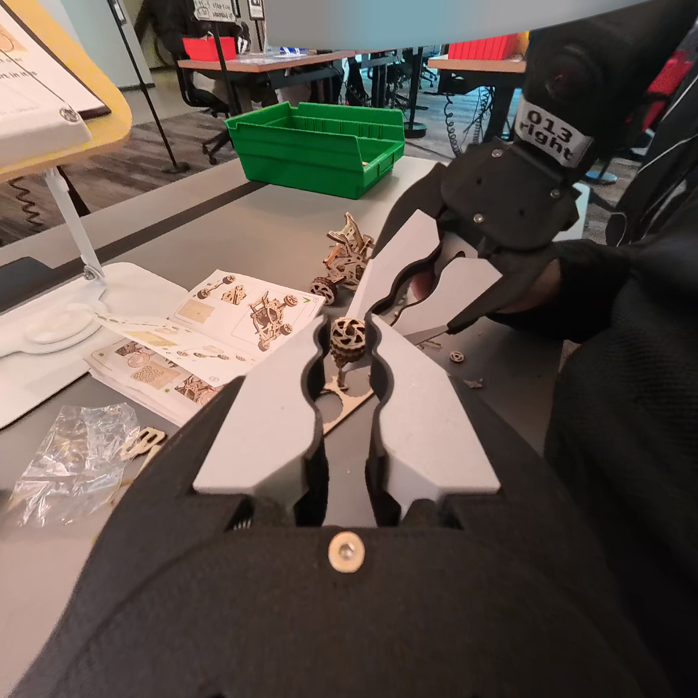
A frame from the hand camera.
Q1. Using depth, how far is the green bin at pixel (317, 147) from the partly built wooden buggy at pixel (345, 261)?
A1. roughly 31.3 cm

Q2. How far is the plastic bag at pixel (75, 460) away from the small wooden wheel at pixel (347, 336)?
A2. roughly 24.1 cm

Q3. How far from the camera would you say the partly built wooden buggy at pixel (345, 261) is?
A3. roughly 32.0 cm

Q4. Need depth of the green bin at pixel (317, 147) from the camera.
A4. roughly 50.2 cm

